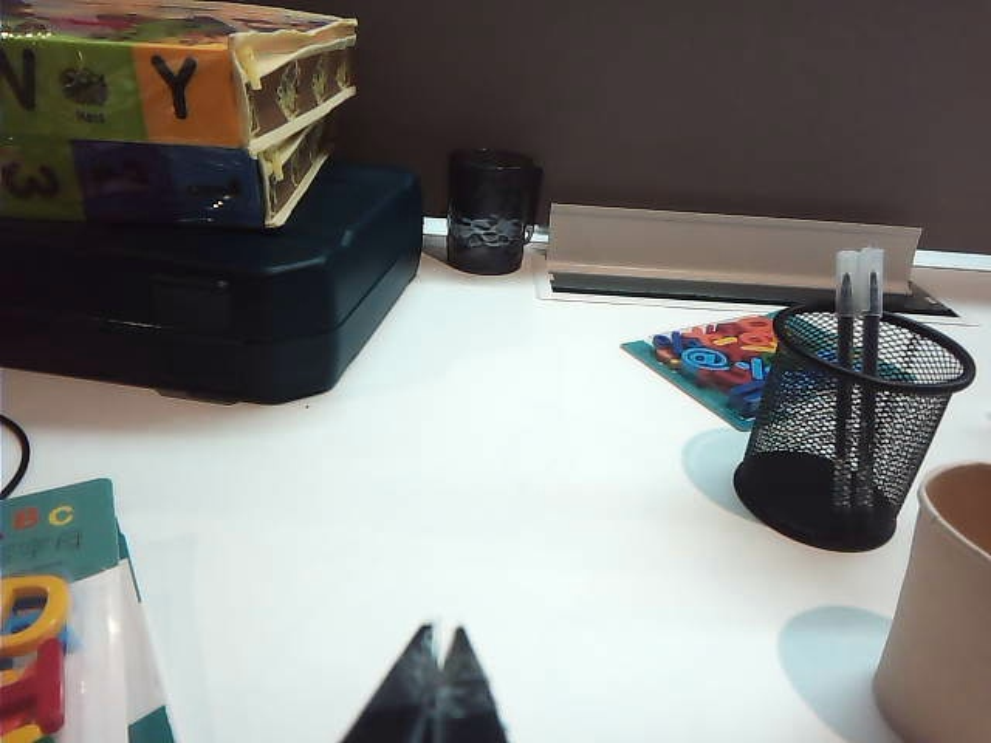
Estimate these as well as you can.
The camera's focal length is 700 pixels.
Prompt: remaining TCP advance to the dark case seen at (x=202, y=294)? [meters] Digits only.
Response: 0.300

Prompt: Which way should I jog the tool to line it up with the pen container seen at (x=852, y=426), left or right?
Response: right

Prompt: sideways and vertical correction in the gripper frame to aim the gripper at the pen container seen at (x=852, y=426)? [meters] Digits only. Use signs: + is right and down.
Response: (0.167, 0.102)

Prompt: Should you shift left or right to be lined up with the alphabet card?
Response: right

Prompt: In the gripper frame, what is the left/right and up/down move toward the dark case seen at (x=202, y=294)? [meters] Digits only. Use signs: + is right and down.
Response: (-0.165, 0.073)

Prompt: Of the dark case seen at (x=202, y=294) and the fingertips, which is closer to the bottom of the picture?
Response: the fingertips

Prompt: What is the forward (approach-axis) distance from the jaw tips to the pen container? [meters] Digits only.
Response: 0.213

